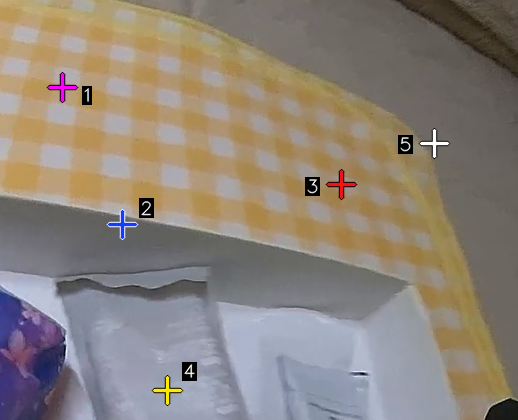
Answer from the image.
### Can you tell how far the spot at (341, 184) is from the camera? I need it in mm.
Estimated at 431 mm.

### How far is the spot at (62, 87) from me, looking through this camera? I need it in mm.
That's 335 mm.

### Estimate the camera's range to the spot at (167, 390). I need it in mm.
Somewhere near 214 mm.

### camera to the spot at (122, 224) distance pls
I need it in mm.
I'd estimate 235 mm.

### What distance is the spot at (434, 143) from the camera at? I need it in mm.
Its depth is about 581 mm.

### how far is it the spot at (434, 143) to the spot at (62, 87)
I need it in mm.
About 413 mm apart.

